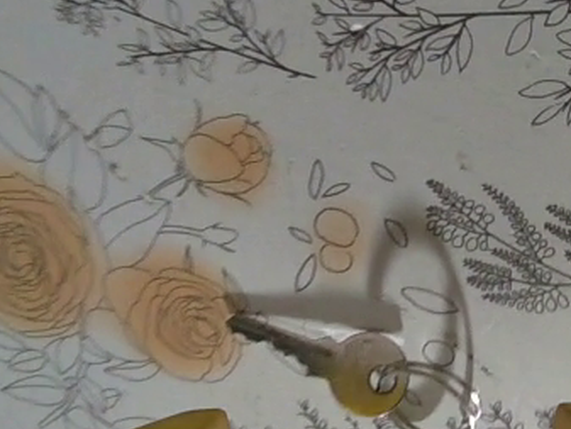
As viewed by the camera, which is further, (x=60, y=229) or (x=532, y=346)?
(x=60, y=229)

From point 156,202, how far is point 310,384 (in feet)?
0.164

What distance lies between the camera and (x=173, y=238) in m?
0.144

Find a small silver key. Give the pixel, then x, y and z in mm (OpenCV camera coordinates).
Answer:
(329, 358), at (9, 30, 139)

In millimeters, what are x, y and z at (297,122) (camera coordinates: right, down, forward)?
(3, -18, 127)

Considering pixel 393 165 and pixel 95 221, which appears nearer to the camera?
pixel 393 165

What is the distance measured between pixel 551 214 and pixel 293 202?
49mm

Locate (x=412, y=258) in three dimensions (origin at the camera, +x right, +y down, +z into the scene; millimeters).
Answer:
(25, 9, 126)

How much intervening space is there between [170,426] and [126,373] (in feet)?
0.241

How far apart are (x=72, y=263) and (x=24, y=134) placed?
0.097ft

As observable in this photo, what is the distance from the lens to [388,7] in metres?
0.115

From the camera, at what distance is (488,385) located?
12.8 centimetres

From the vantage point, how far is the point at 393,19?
0.379 feet

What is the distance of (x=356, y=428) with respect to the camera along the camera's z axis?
0.462 ft

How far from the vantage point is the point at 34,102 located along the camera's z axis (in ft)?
0.481

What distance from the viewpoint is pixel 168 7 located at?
13.0 centimetres

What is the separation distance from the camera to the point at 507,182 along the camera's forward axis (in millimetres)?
116

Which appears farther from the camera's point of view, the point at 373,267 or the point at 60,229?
the point at 60,229

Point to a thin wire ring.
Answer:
[436,404]
